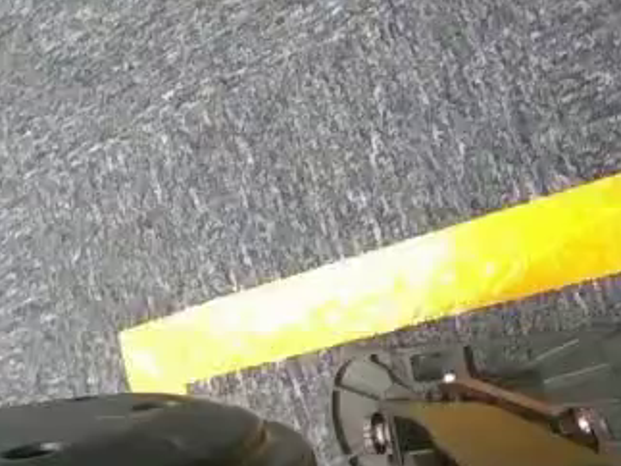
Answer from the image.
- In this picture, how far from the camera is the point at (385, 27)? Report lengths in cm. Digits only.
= 61.1
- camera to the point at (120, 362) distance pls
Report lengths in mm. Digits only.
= 718
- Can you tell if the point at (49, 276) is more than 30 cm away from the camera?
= yep
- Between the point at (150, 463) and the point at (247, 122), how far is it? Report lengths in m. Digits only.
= 0.558
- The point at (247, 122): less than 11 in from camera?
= nope
